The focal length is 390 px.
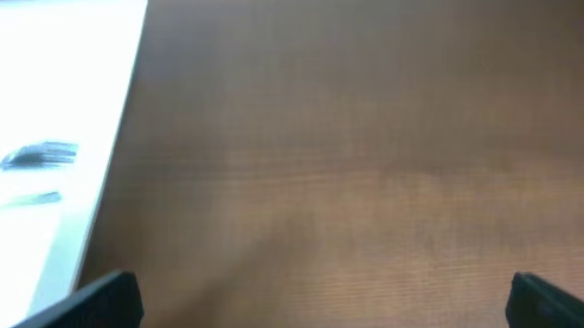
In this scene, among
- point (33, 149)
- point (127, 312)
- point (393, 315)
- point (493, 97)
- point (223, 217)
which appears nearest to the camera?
point (127, 312)

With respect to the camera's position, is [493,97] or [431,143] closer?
[431,143]

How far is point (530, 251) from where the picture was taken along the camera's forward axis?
0.756 feet

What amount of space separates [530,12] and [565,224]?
290 millimetres

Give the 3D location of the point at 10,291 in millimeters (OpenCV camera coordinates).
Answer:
(-154, 70, 224)

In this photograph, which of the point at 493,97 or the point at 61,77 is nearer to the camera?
the point at 493,97

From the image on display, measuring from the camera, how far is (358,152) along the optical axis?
0.942 feet

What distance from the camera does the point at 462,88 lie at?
0.331m

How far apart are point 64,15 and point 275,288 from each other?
288 mm

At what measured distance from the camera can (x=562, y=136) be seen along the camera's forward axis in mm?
289

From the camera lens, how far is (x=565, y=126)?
297 mm

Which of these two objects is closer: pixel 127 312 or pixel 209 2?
pixel 127 312

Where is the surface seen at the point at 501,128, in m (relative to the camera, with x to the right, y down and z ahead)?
(0.170, -0.029, 0.297)

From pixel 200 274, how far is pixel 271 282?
4.2cm

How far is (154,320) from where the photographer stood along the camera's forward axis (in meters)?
0.216

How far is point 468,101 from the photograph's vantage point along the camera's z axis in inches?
12.56

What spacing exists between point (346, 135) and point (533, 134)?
0.151 metres

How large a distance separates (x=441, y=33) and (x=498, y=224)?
0.746 feet

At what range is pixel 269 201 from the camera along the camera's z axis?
26.2 centimetres

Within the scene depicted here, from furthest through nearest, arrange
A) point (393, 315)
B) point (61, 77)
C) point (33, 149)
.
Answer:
point (61, 77), point (33, 149), point (393, 315)

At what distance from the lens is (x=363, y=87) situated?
335mm

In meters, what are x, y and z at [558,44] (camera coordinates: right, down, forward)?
(0.275, -0.123, 0.370)

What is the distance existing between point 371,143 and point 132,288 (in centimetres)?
22.4
